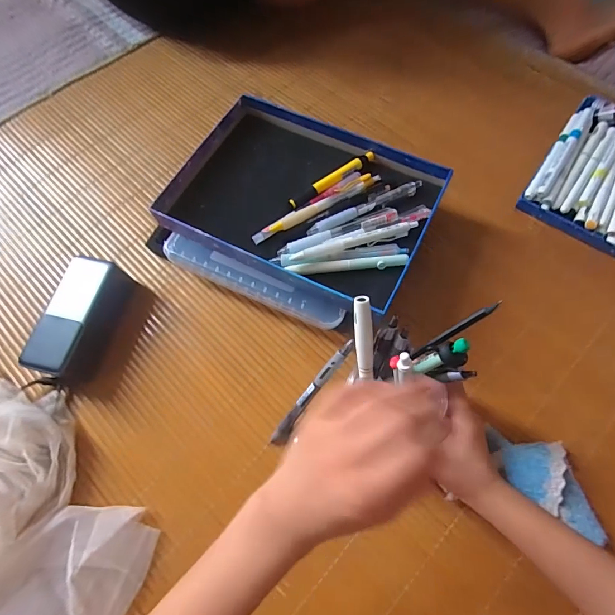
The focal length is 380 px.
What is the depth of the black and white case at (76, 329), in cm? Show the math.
Opposite edges: (110, 262), (50, 377)
Real span ≈ 14.1 cm
Span in pixels = √((110 - 50)² + (377 - 262)²) = 130 px
Depth = focal length · real span / span in pixels = 380 · 14.1 / 130 = 41.2 cm
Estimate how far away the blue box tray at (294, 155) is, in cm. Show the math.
Opposite edges: (167, 184), (406, 273)
Real span ≈ 27.8 cm
Span in pixels = √((406 - 167)² + (273 - 184)²) = 255 px
Depth = focal length · real span / span in pixels = 380 · 27.8 / 255 = 41.4 cm
